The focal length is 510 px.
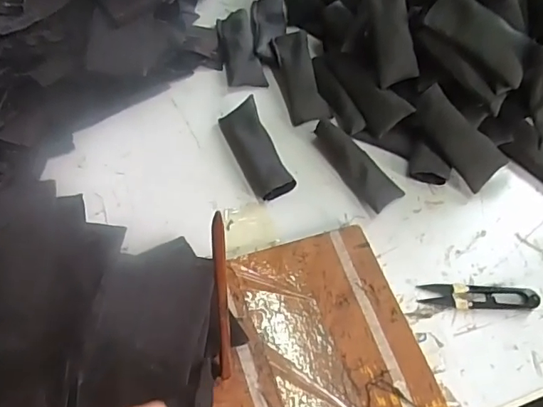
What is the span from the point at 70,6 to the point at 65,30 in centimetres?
2.3

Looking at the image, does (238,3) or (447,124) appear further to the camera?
(238,3)

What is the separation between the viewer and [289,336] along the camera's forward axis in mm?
400

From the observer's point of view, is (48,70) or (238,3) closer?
(48,70)

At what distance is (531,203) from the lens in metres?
0.504

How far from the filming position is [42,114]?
0.463 metres

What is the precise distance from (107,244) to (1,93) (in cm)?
16.7

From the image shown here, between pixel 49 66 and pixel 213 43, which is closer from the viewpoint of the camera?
pixel 49 66

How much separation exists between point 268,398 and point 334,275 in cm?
11.5

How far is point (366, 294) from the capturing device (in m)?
0.424

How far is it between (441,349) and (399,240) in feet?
0.332

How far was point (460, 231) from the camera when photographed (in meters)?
0.480

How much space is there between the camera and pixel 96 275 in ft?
1.324

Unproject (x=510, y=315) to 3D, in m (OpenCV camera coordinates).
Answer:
(0.205, 0.096, 0.441)

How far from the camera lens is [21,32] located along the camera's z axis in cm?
44.5

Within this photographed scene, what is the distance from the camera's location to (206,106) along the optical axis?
0.529 m

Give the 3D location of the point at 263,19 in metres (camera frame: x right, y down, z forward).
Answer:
(-0.009, -0.211, 0.580)

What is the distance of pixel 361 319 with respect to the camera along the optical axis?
41.3 cm

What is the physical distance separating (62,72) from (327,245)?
0.950 ft

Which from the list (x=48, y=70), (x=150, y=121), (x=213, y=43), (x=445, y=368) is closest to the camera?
(x=445, y=368)

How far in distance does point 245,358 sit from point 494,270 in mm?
241

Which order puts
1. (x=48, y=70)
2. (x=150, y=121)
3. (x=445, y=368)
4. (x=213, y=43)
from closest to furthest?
(x=445, y=368), (x=48, y=70), (x=150, y=121), (x=213, y=43)

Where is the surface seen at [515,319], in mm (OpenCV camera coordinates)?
(210, 99, 441)
